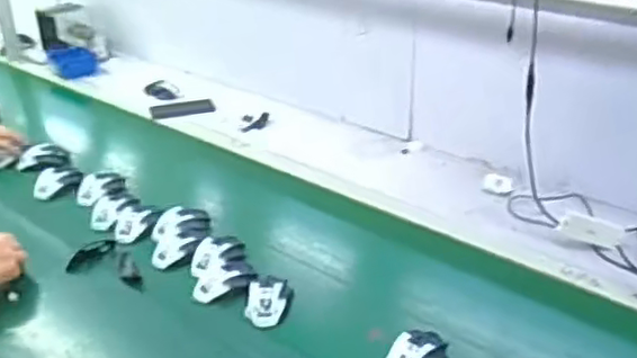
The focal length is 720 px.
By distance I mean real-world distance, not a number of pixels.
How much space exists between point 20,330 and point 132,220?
30.7 cm

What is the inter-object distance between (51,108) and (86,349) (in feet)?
4.953

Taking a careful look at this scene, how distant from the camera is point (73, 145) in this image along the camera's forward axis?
2.547 meters

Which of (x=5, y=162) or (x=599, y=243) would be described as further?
(x=5, y=162)

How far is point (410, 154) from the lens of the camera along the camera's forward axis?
1.630 m

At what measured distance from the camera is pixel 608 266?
4.020 ft

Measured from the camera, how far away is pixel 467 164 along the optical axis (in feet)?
5.071

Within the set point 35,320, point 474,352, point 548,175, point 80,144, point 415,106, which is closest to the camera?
point 474,352

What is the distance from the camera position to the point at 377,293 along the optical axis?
1221mm

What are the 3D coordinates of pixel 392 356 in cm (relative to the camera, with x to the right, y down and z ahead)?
(10.8, 25.9, 103.5)

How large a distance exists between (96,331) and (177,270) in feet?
0.568

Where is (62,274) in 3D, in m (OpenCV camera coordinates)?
(-0.463, 0.173, 1.299)

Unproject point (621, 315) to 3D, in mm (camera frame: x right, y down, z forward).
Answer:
(478, 215, 1113)

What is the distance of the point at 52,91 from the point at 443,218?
5.151 ft

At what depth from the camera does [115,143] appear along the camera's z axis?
8.447 ft

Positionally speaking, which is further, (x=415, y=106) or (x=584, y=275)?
(x=415, y=106)

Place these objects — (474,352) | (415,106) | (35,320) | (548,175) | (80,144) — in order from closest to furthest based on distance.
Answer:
1. (474,352)
2. (35,320)
3. (548,175)
4. (415,106)
5. (80,144)

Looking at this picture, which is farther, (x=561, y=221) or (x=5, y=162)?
(x=5, y=162)

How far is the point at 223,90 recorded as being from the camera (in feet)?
6.573

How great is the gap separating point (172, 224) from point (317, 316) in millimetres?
375

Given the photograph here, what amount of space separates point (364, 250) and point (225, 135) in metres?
0.553

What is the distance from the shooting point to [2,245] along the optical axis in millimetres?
1230

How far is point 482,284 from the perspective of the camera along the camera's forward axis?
1.184 meters
